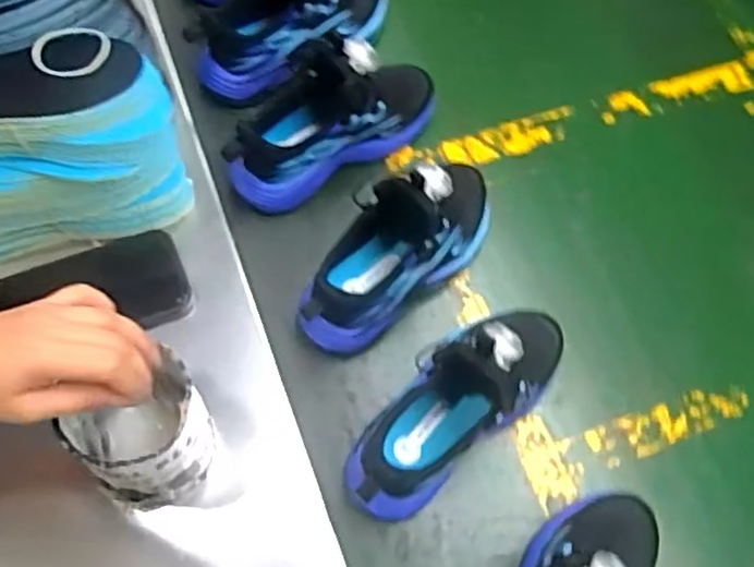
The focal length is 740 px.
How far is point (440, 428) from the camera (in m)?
0.510
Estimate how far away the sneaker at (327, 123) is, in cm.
64.8
